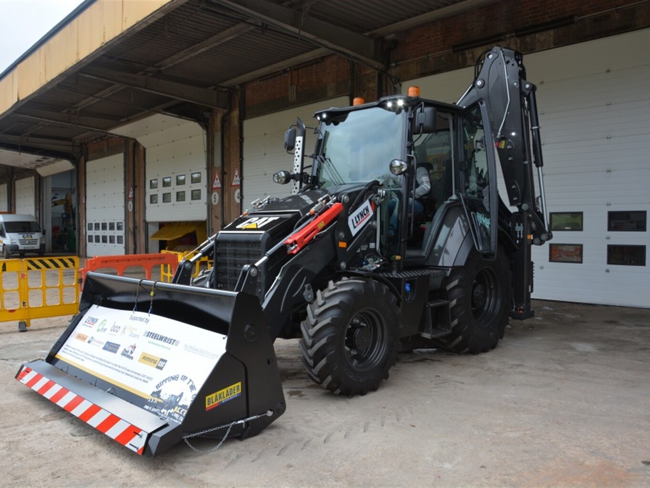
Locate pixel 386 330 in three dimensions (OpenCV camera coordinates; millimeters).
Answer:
(562, 788, 4868)

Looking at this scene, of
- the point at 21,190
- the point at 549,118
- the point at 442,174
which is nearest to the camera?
the point at 442,174

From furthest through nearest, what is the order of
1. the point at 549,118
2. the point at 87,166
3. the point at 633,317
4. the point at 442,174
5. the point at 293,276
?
the point at 87,166
the point at 549,118
the point at 633,317
the point at 442,174
the point at 293,276

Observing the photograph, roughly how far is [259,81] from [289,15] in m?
5.20

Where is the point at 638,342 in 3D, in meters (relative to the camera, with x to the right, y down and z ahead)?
(3.97, 1.25, 6.78)

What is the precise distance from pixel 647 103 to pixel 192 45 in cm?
1004

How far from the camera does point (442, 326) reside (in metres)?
5.82

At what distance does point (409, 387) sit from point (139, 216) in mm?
19394

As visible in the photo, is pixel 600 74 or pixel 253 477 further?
pixel 600 74

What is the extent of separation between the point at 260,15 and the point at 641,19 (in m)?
6.73

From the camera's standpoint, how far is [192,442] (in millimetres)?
3726

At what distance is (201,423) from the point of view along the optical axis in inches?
135

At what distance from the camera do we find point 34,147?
26.3 metres

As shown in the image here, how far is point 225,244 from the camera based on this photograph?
5.20 meters

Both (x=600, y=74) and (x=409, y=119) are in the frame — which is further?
(x=600, y=74)

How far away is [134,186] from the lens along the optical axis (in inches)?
885

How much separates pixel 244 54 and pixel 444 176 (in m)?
9.45

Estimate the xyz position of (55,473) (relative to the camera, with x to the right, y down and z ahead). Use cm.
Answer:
(-167, 142, 334)

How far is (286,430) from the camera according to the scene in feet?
12.9

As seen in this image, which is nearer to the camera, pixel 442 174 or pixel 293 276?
pixel 293 276

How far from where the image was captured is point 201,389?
11.3 feet

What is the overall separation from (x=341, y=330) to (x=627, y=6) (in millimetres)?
8453

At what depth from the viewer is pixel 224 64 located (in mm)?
14594
